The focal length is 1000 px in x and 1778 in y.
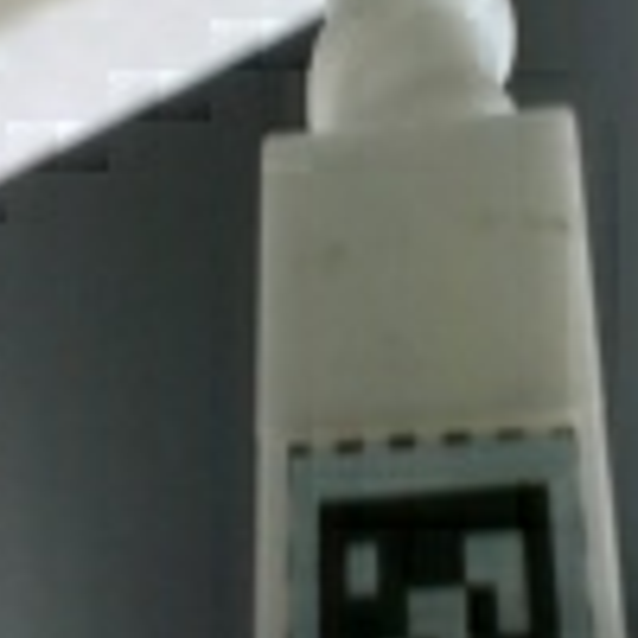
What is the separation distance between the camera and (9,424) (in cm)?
27.9

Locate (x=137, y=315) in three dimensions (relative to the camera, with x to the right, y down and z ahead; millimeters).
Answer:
(-48, -1, 267)

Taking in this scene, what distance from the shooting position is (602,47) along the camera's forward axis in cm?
24.9

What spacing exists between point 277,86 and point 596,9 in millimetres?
79

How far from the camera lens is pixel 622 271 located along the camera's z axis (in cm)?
29.3

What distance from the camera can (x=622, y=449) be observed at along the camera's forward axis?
1.117 feet

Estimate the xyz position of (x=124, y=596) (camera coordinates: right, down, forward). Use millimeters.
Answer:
(-62, 50, 329)

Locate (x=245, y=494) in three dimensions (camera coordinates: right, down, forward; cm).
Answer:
(-2.3, 3.0, 31.4)

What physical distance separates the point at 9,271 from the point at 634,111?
0.16 m

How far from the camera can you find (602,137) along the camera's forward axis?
0.869ft

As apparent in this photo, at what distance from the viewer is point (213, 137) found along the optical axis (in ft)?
0.80

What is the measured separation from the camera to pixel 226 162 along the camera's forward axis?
0.809 feet

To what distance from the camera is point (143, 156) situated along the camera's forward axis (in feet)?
0.79

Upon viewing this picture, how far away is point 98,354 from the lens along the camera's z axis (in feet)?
0.89

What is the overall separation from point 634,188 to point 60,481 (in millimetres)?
170

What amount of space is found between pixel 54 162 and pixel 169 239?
0.03 m
